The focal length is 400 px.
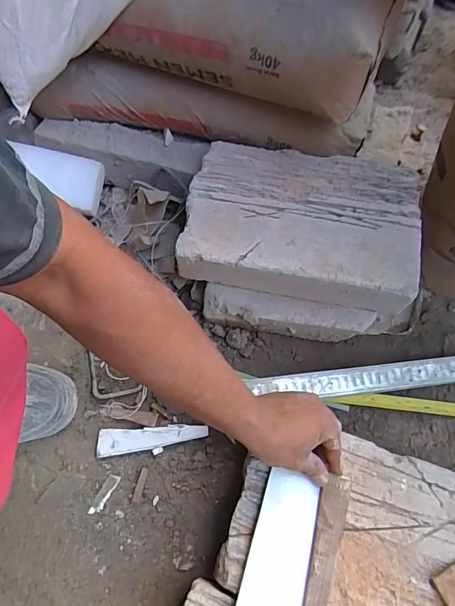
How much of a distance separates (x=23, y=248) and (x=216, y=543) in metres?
0.434

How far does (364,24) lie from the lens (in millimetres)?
434

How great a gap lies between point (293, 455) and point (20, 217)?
320 mm

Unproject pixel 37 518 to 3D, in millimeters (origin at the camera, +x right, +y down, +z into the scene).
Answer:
(-235, 266, 496)

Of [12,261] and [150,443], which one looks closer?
[12,261]

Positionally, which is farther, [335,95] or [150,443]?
[150,443]

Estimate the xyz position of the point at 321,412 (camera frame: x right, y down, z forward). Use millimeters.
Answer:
(97, 114, 416)

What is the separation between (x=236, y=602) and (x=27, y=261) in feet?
1.301

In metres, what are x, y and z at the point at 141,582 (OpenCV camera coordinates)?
(-0.103, 0.332, 0.478)

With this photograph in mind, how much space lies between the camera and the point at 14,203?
0.217 metres

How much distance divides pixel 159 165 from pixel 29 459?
0.455m

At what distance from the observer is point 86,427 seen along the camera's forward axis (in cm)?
55.0

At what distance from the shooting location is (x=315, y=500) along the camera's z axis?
1.465 ft

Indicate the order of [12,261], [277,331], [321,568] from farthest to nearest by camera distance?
[277,331]
[321,568]
[12,261]

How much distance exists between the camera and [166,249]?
2.025 ft

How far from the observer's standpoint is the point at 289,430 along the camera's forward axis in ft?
1.309

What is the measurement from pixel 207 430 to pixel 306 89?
0.445 m

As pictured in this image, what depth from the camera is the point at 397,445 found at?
0.551 m

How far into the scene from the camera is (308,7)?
0.422 metres

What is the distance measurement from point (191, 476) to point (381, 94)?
31.92 inches

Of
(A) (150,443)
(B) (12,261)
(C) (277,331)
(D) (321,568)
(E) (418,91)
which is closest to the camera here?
(B) (12,261)

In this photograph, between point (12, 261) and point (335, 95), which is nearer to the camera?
point (12, 261)

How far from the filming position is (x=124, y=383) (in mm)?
569
